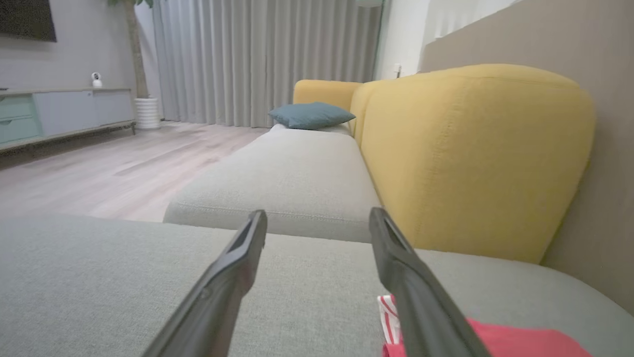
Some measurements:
Measured in 3D, the distance from the spot at pixel (341, 212) to the spot at pixel (39, 224) is 58 centimetres.
The distance from the camera to the spot at pixel (141, 13) is 318 centimetres.
The depth of the spot at pixel (311, 115) is 168 centimetres.
Seen from the camera, the spot at pixel (265, 62) lies at a depth of 349 centimetres.
From the lens, the spot at pixel (110, 114) is about 243 centimetres away.
The distance from the spot at pixel (288, 133) to the spot at pixel (265, 62) is 253 centimetres.
